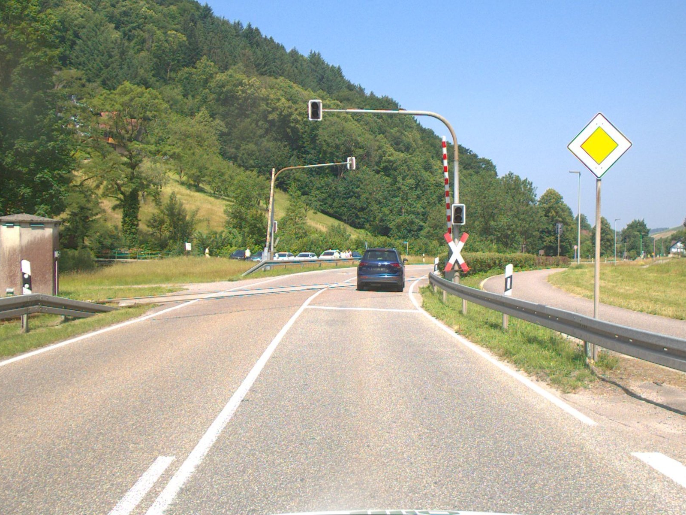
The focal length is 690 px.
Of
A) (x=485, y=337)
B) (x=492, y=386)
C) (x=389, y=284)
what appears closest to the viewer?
(x=492, y=386)

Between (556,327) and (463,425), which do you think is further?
(556,327)

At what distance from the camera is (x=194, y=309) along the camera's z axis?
17.9m

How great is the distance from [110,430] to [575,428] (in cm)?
406

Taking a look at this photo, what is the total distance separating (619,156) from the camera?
878cm

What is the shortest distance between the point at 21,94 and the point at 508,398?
43859 mm

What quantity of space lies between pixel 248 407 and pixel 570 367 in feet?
13.7

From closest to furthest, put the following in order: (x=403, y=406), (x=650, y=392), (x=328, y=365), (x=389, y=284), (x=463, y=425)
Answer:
(x=463, y=425), (x=403, y=406), (x=650, y=392), (x=328, y=365), (x=389, y=284)

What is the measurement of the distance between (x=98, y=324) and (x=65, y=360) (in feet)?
13.2

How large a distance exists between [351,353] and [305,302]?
9812mm

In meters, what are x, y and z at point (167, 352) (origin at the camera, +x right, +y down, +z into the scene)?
(-2.57, 1.32, 10.29)

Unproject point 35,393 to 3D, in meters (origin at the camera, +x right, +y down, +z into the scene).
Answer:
(-3.19, 1.34, 7.31)

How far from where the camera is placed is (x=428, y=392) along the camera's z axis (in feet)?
25.7

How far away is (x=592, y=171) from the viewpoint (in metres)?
8.93

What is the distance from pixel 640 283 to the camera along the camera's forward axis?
2278 cm

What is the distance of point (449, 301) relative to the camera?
20575mm

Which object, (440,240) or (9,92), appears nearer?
(440,240)

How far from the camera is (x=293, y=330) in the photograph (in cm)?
1338

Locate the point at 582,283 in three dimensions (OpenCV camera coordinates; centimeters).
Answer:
(897, 91, 2563)

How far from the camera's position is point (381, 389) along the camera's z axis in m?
7.84

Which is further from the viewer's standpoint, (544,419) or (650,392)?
(650,392)

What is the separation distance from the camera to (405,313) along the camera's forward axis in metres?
18.0

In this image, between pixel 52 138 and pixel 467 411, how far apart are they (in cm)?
4295
